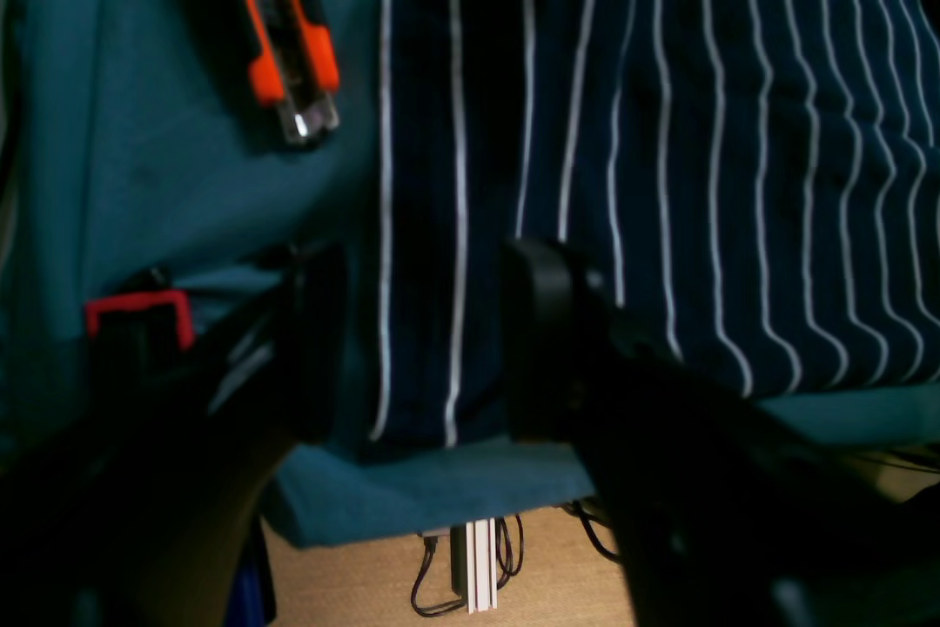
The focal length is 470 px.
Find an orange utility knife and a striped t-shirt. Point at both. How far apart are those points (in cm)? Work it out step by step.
Orange utility knife: pixel (293, 64), depth: about 16.3 cm
Striped t-shirt: pixel (734, 140), depth: about 22.2 cm
Difference across the image: about 19.0 cm
Depth difference = 22.2 - 16.3 = 5.9 cm
Straight-line distance = sqrt(difference across the image^2 + depth difference^2) = sqrt(19.0^2 + 5.9^2) = 19.9 cm
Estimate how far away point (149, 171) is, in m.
0.156
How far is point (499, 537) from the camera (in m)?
0.985
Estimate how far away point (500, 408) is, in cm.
18.7
